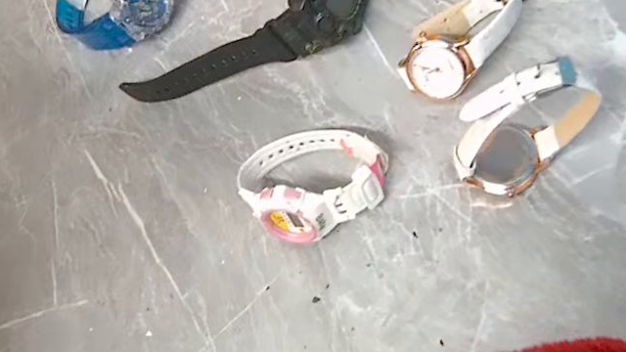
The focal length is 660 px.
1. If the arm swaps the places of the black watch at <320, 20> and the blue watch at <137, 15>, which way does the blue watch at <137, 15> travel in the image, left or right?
right
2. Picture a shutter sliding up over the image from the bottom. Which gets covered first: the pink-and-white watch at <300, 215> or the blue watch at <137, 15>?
the pink-and-white watch
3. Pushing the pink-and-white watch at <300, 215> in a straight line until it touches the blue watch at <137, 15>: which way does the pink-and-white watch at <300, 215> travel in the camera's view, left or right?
left
